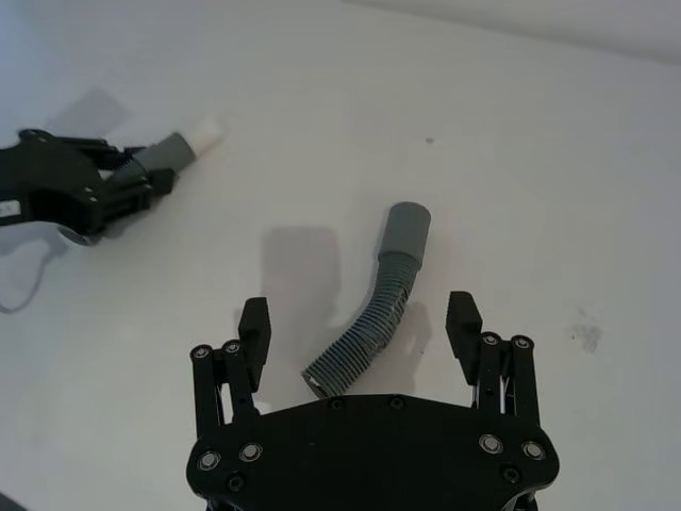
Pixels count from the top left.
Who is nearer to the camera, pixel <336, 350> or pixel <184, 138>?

pixel <336, 350>

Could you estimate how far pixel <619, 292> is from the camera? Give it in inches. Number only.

10.7

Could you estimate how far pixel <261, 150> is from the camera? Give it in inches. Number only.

13.3

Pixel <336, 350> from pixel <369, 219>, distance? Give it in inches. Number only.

4.5

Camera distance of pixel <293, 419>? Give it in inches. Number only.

4.4

